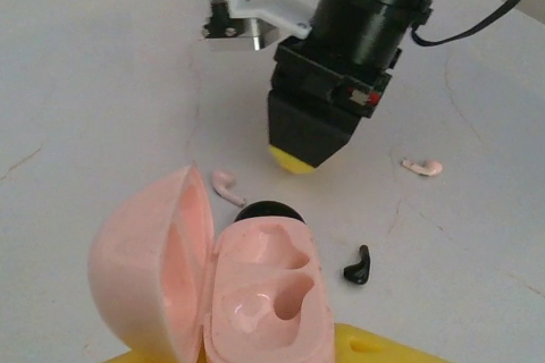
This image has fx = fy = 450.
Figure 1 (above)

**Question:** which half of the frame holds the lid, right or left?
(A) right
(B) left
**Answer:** (B) left

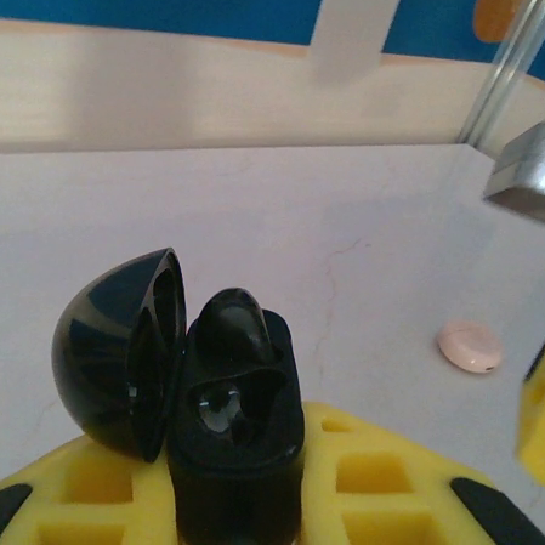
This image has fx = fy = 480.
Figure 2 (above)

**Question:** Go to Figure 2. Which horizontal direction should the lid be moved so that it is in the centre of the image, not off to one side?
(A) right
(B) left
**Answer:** (A) right

